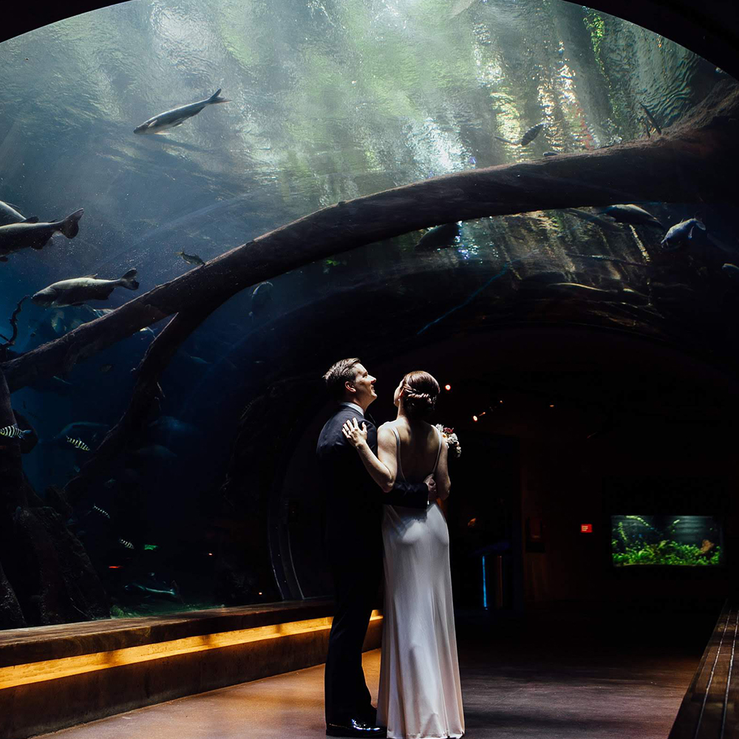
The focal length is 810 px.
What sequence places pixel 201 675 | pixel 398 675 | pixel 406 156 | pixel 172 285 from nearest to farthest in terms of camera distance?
pixel 398 675
pixel 201 675
pixel 406 156
pixel 172 285

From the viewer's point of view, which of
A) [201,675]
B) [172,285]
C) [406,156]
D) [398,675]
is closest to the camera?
[398,675]

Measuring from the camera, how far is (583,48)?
621cm

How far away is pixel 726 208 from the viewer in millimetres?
7004

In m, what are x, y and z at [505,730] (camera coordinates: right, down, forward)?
(0.71, 1.89, 4.21)

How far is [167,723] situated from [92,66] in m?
5.08

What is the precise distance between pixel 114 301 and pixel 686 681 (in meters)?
6.64

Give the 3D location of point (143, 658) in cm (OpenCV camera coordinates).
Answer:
(-147, 187, 524)

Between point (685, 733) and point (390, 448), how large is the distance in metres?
1.78

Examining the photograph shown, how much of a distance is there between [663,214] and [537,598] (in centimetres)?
1136

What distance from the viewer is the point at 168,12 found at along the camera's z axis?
6.19m

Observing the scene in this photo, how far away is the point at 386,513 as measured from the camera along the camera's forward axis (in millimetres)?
4051

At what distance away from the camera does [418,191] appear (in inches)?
316

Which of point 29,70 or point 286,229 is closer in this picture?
point 29,70

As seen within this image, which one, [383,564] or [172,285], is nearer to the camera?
[383,564]

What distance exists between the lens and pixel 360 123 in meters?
7.18

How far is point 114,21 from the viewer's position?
6.28 metres

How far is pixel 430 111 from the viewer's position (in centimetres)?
700

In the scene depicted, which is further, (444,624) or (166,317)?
(166,317)

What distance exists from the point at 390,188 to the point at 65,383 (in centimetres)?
417

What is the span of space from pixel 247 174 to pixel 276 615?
416 cm

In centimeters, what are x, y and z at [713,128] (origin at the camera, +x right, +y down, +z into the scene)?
(261, -183, 612)

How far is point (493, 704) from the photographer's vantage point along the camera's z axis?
516 cm
